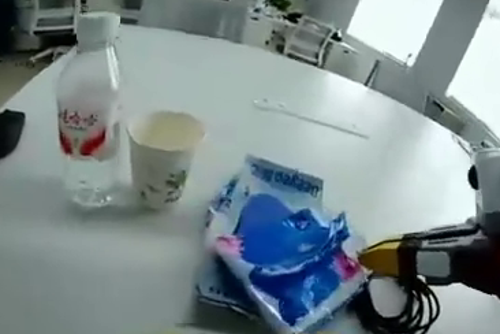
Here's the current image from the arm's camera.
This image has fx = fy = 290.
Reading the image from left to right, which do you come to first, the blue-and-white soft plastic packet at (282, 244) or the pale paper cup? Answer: The pale paper cup
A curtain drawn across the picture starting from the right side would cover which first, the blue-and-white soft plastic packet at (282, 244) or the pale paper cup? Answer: The blue-and-white soft plastic packet
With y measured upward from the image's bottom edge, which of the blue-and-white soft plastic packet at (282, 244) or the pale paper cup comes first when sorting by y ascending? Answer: The blue-and-white soft plastic packet
